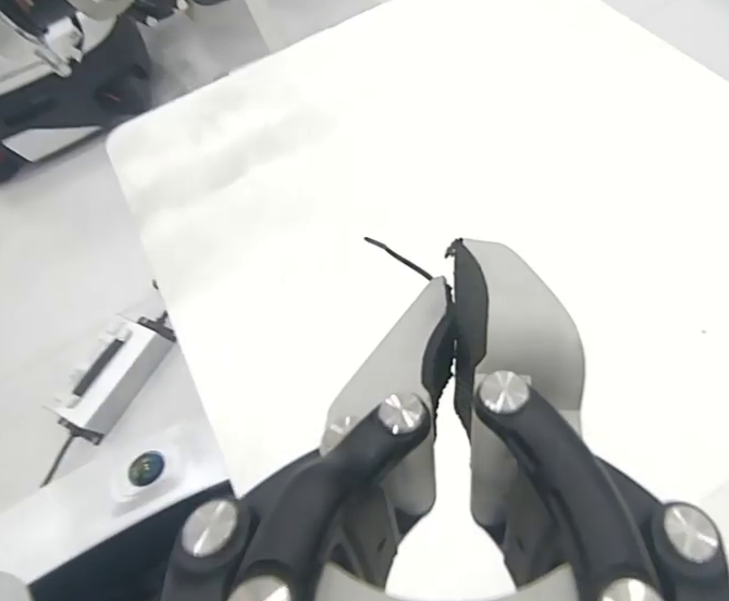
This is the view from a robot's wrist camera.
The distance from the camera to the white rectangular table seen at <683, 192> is 39 cm.
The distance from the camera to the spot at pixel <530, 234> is 42 cm.
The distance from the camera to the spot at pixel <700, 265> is 36 cm.
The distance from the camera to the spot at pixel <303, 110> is 57 cm.
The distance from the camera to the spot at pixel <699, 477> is 29 cm.
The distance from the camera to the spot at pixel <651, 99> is 45 cm.
